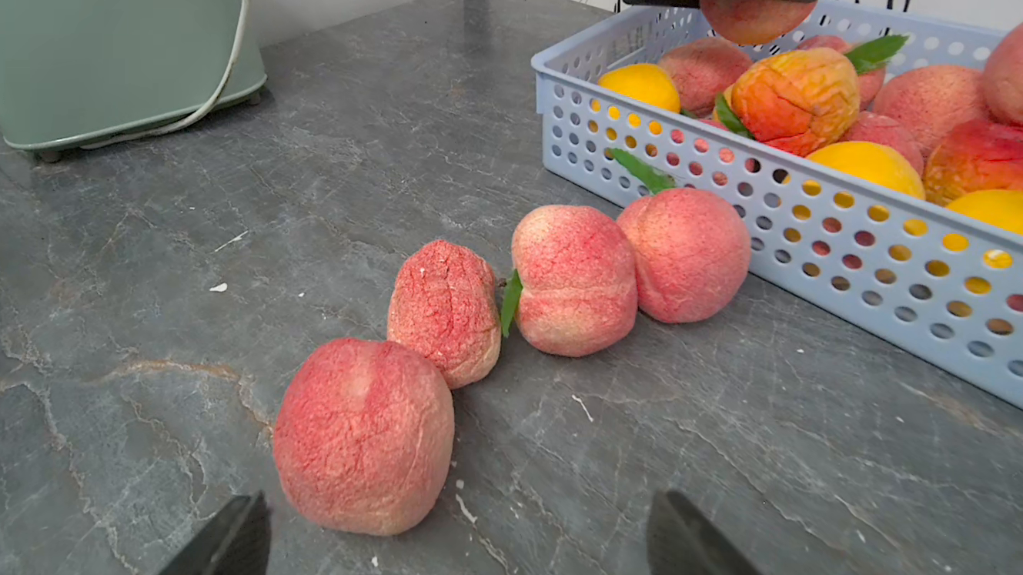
From the camera's viewpoint, the farther of the peach @ 362,431 and the green leaf @ 516,287 is the green leaf.
To fit around the peach @ 362,431, the fingers should spread 6.8cm.
